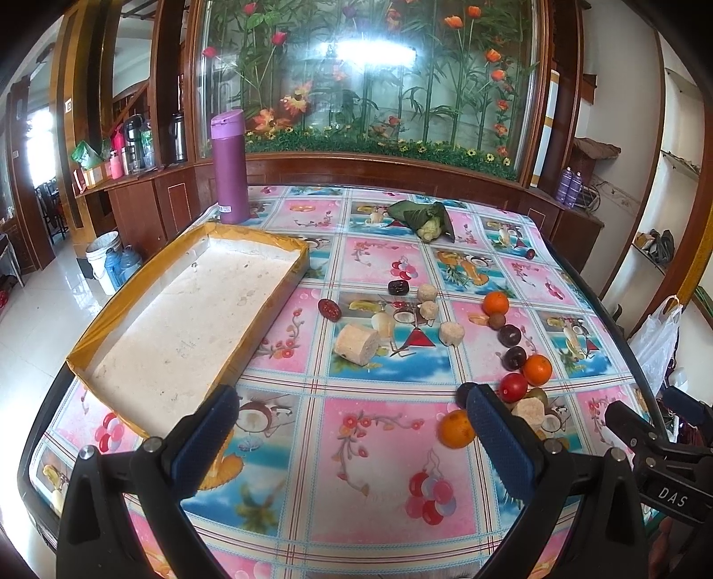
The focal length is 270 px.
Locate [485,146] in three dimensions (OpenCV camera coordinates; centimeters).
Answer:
(70.8, -85.1, 114.1)

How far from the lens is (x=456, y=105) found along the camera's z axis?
3.368ft

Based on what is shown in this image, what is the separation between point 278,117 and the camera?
1054mm

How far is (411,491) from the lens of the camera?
0.168 meters

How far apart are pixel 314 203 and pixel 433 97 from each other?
3.443 feet

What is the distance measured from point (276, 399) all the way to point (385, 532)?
142 mm

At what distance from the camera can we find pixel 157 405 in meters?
0.196

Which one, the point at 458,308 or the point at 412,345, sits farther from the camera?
the point at 458,308

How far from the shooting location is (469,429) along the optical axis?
183 millimetres

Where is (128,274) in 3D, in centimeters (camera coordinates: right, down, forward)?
(-129.1, -19.0, 118.1)

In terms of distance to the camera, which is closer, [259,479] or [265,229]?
[259,479]

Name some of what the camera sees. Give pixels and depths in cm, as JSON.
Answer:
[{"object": "red tomato", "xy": [513, 386], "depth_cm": 21.9}]

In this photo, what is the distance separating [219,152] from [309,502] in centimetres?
51.8

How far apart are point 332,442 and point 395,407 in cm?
6.3

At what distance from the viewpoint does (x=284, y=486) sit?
6.53 inches

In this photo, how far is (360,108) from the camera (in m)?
1.066

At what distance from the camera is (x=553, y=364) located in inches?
10.53

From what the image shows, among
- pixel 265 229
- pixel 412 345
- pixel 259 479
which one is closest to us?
pixel 259 479
